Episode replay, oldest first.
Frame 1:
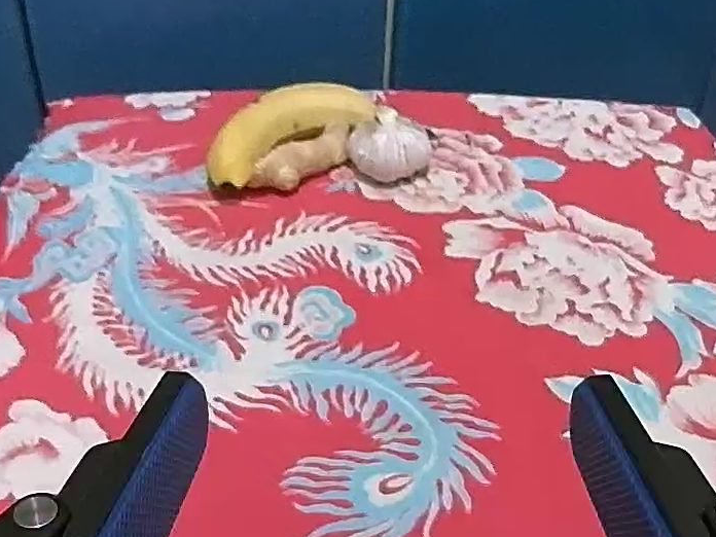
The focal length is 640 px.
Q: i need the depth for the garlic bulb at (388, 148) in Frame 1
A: ~40.7 centimeters.
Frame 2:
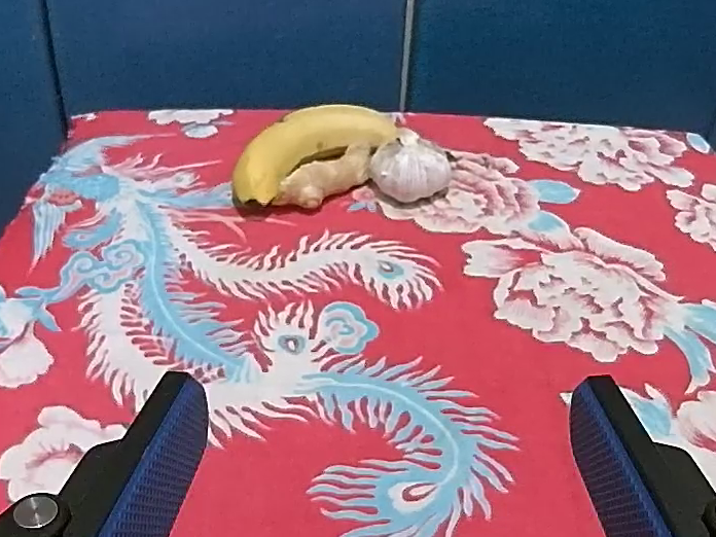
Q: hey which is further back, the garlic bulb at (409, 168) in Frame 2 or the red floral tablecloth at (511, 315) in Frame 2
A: The garlic bulb.
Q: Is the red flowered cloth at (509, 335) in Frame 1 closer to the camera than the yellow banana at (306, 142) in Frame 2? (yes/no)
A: Yes.
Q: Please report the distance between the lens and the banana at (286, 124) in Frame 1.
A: ~44.1 centimeters.
